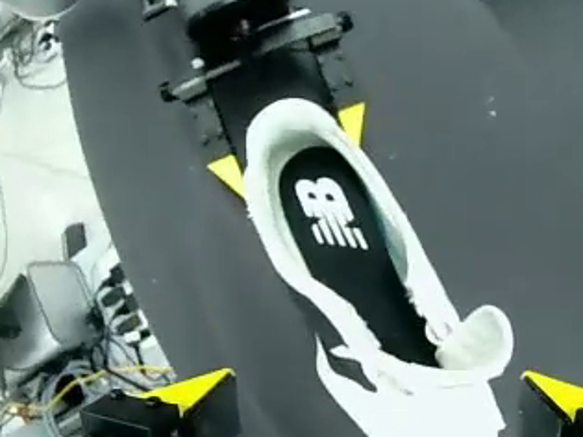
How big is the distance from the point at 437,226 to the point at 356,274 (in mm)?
84

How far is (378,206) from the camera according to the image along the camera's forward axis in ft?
0.824

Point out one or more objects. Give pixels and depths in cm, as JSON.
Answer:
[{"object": "shoe", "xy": [387, 313], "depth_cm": 26.0}]

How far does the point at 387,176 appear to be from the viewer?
0.306 meters

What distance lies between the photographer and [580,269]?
27.7 cm

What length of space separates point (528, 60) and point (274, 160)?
26.1cm

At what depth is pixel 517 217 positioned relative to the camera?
0.950 ft

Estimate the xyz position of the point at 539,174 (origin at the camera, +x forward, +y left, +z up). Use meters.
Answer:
(0.290, -0.212, 0.041)

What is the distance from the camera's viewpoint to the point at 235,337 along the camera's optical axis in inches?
12.13

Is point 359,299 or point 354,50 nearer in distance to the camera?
point 359,299

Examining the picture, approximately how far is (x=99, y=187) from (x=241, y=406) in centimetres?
23.1

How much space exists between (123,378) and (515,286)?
3.228 feet

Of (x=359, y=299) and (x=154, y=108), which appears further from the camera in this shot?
(x=154, y=108)

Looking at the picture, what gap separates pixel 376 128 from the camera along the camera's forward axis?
12.23 inches

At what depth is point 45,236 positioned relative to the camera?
45.98 inches

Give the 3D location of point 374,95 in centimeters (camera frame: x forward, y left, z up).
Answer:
(31.4, -6.6, 10.4)

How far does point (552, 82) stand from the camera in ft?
0.973

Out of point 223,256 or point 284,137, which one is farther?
point 223,256
